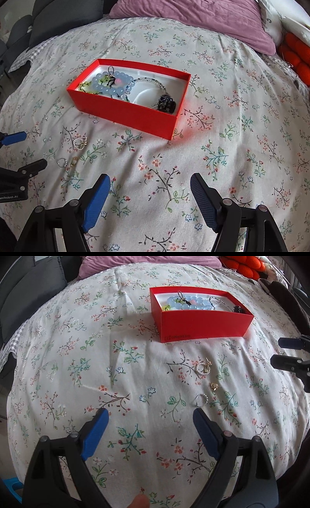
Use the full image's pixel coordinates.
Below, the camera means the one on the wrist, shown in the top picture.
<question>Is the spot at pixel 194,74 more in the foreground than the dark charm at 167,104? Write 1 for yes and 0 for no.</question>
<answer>0</answer>
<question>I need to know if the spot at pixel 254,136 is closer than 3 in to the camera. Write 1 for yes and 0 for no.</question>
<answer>0</answer>
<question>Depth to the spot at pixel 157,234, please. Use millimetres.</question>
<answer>Looking through the camera, the spot at pixel 157,234 is about 118 mm away.</answer>
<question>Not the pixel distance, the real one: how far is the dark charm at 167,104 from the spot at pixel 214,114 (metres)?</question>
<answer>distance from the dark charm at 167,104 to the spot at pixel 214,114 is roughly 0.100 m</answer>
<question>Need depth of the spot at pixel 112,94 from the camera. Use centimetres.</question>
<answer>The camera sees the spot at pixel 112,94 at a depth of 18.7 cm.</answer>
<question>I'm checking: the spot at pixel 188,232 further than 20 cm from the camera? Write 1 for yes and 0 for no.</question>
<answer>0</answer>
